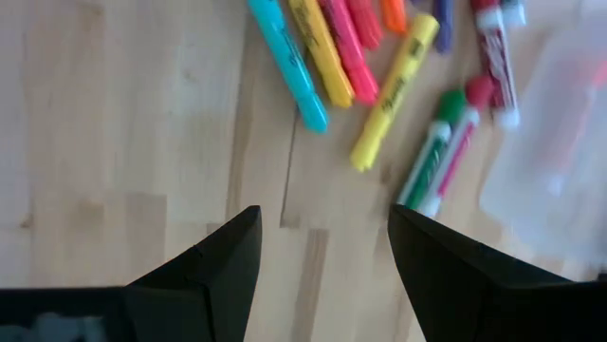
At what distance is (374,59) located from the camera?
230 millimetres

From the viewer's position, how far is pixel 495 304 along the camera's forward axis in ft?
0.192

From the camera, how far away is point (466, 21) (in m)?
0.238

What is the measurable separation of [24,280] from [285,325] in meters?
0.201

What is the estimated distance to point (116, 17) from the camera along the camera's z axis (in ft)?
0.634

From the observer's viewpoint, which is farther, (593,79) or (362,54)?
(593,79)

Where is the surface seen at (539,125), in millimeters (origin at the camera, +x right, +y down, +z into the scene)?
(210, -38, 269)

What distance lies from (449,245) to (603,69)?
12.34 inches

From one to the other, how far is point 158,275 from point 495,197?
301mm

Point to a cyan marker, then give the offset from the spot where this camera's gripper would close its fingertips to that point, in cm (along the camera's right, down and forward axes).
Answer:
(287, 63), offset (-1.9, -8.9, 9.6)

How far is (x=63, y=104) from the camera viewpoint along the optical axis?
0.652 feet

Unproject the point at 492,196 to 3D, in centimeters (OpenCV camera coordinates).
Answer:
(17.5, 2.5, 27.9)

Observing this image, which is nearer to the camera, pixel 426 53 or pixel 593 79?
pixel 426 53

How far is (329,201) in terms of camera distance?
0.252 metres

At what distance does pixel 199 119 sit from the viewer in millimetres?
217

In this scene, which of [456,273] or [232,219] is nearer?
[456,273]

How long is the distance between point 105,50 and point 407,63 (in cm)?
20.3

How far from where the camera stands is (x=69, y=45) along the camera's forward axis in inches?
7.56
